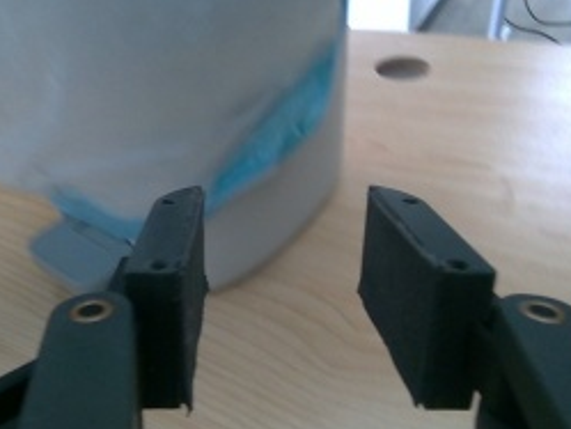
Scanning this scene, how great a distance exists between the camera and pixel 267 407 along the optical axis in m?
0.231

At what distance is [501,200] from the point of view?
324mm

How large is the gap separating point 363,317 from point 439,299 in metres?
0.194

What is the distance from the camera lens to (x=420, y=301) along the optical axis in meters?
0.080

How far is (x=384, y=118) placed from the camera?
410mm

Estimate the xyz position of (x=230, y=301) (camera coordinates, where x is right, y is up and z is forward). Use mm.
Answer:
(-31, -48, 279)

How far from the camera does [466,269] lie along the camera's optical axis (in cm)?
7.5

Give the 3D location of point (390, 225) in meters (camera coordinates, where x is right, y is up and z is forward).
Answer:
(0.019, -0.002, 0.091)

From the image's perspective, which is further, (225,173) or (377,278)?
(225,173)

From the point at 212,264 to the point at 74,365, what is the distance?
0.689 ft

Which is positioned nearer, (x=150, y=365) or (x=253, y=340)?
(x=150, y=365)

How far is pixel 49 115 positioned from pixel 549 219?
27.9 cm

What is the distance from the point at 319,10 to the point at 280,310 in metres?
0.152

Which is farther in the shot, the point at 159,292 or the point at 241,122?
the point at 241,122

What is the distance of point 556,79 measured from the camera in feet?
1.427

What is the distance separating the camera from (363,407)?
0.751 ft

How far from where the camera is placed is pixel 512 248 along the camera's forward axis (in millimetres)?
294

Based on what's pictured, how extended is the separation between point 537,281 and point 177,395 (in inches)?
9.72

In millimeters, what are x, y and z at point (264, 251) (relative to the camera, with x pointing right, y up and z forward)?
(-12, -21, 288)

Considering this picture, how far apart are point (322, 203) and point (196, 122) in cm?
14.5

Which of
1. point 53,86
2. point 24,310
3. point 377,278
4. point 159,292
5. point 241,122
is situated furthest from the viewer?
point 24,310

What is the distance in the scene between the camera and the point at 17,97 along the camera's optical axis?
0.560 feet

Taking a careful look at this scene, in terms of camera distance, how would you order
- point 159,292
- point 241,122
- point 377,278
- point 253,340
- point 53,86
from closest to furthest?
point 159,292 → point 377,278 → point 53,86 → point 241,122 → point 253,340
